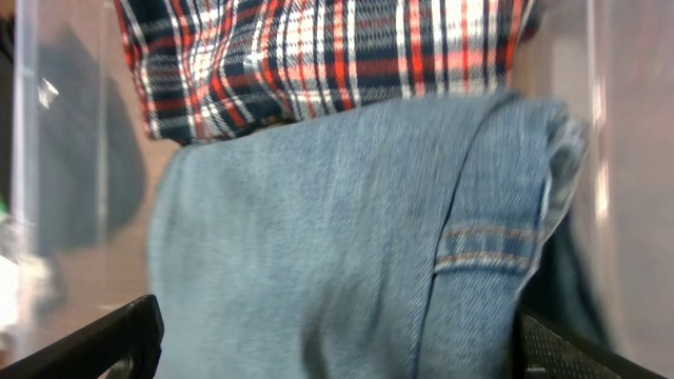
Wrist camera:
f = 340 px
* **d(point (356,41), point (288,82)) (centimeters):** 4
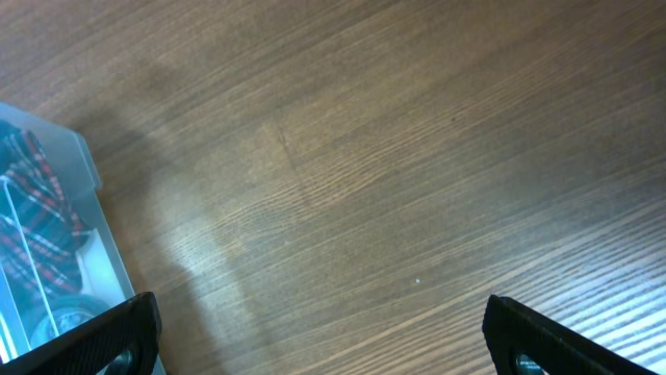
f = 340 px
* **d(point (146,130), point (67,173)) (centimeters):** 8
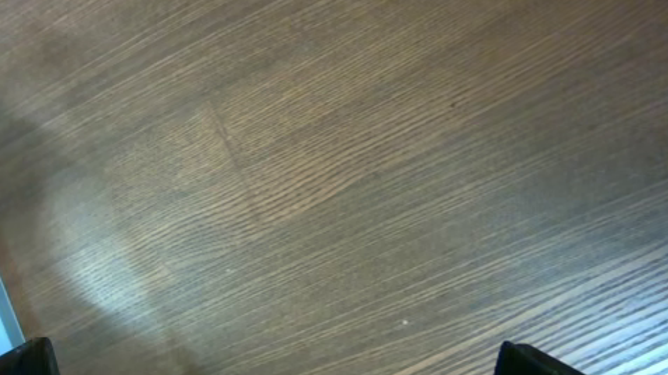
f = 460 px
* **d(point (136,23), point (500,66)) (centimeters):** 26
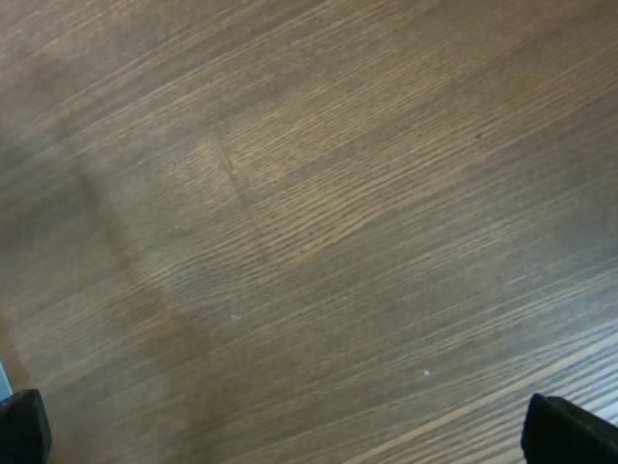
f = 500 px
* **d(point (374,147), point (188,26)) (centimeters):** 15
